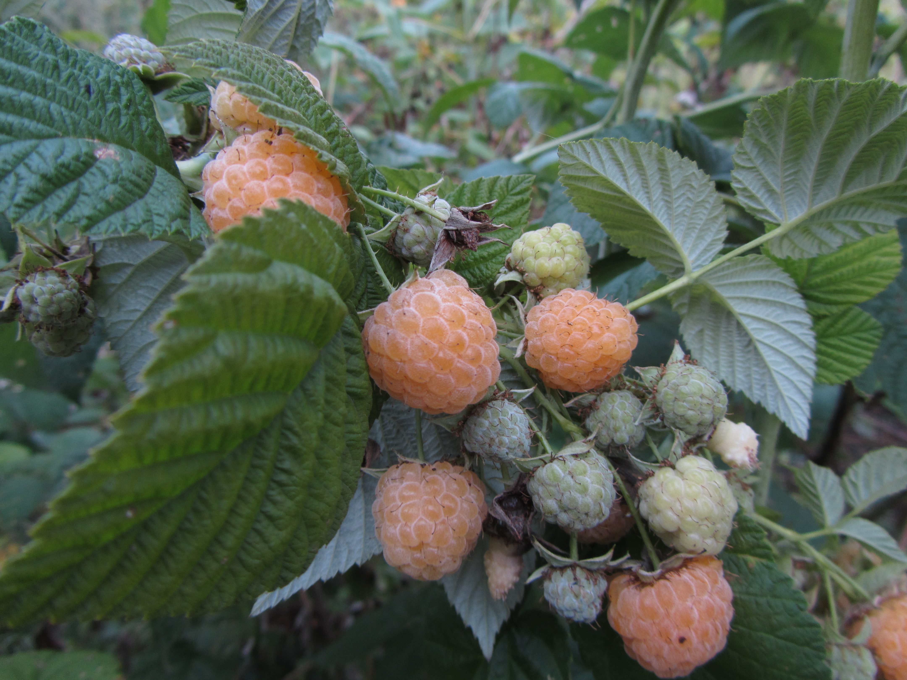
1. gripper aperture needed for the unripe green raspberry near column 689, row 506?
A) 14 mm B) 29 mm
A) 14 mm
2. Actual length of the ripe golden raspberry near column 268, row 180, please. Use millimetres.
19 mm
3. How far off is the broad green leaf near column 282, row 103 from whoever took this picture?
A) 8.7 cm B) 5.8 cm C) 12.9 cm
A) 8.7 cm
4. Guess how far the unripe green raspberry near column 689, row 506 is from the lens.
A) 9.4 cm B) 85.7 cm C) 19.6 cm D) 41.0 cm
A) 9.4 cm
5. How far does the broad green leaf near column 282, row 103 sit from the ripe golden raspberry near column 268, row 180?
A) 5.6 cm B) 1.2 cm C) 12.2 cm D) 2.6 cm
B) 1.2 cm
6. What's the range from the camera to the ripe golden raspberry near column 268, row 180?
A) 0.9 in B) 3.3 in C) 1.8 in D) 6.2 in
B) 3.3 in
